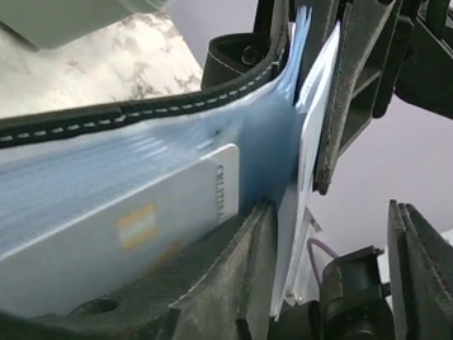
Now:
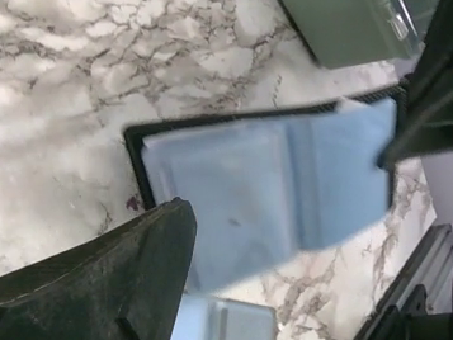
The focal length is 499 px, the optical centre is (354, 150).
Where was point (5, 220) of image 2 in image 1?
out of view
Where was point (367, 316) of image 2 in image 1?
out of view
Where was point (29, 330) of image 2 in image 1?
on the gripper
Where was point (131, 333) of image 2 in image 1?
on the gripper
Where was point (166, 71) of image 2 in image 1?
out of view
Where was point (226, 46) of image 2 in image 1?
out of view
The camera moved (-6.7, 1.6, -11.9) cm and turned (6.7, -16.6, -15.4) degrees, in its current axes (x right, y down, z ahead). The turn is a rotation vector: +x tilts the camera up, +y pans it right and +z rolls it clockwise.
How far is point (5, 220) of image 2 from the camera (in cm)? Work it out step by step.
In image 1: out of view, so can't triangulate
Depth by eye ~ 23.1 cm
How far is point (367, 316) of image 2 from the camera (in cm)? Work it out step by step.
In image 1: out of view, so can't triangulate
Depth by eye ~ 54.2 cm
